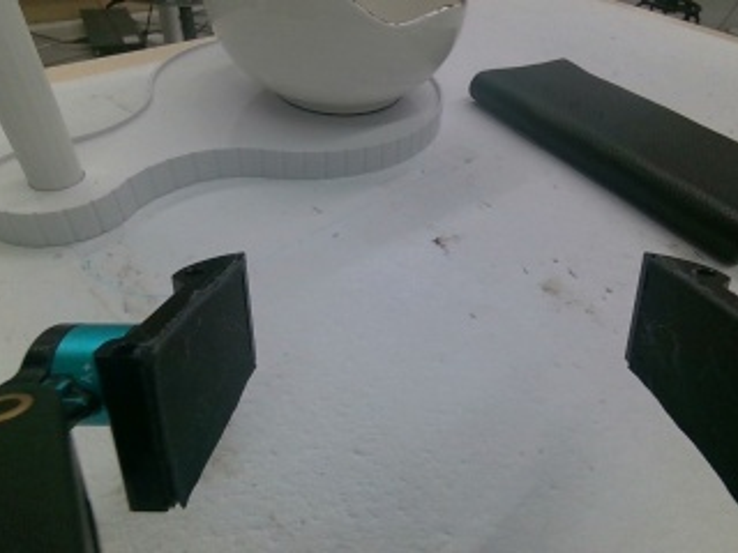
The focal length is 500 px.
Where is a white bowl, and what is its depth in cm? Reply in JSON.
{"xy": [337, 54], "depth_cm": 22.7}
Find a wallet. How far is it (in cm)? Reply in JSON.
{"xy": [732, 199], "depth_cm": 23.7}
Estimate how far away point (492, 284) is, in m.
0.21
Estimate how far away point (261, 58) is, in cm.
23.8
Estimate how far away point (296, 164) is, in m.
0.25
